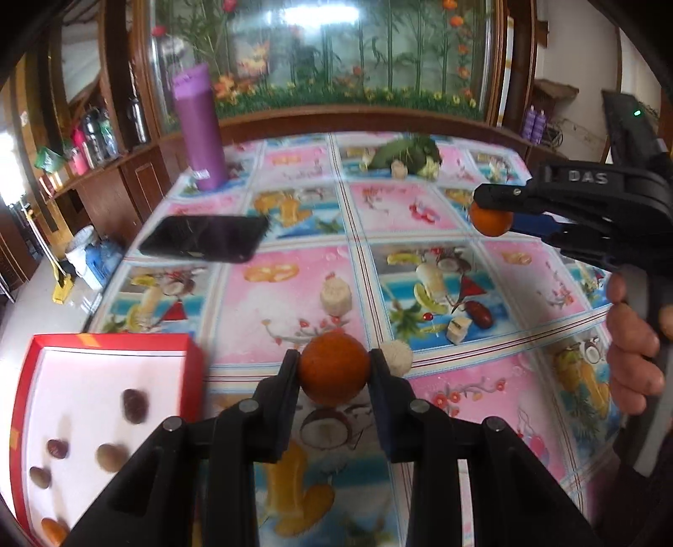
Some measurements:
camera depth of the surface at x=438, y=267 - 25.0 cm.
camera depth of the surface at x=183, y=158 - 104.8 cm.
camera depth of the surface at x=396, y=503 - 11.6 cm.
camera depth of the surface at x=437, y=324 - 20.7 cm.
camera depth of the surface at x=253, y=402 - 7.8 cm.
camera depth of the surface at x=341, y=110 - 97.1 cm.
